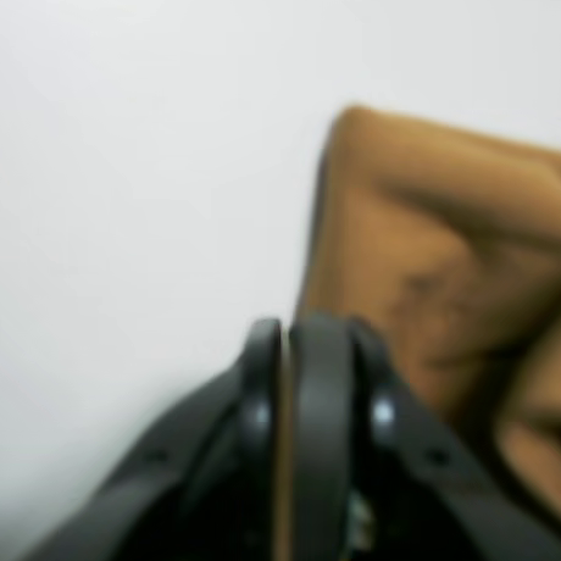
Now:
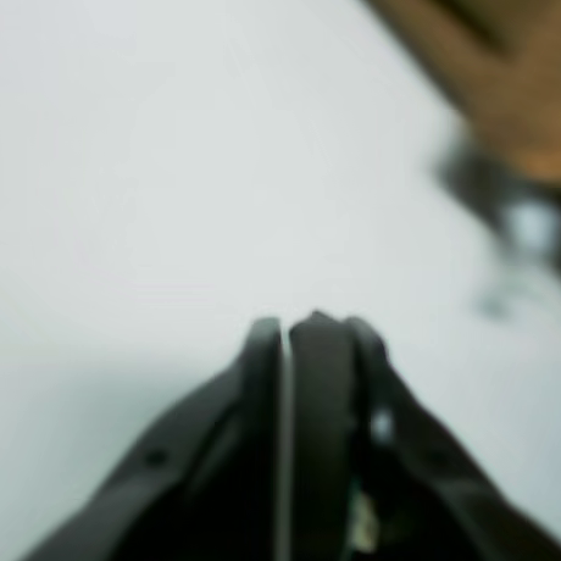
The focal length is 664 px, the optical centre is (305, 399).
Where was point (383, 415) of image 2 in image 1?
on the gripper
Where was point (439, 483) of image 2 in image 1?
on the gripper
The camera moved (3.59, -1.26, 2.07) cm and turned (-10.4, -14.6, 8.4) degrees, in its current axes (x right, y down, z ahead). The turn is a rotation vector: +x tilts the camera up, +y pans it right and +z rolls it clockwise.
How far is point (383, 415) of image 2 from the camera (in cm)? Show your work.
In image 1: it moves with the camera, so can't triangulate
Depth by eye ≈ 9.5 cm
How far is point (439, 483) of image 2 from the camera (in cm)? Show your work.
In image 1: it moves with the camera, so can't triangulate
Depth by eye ≈ 8.1 cm
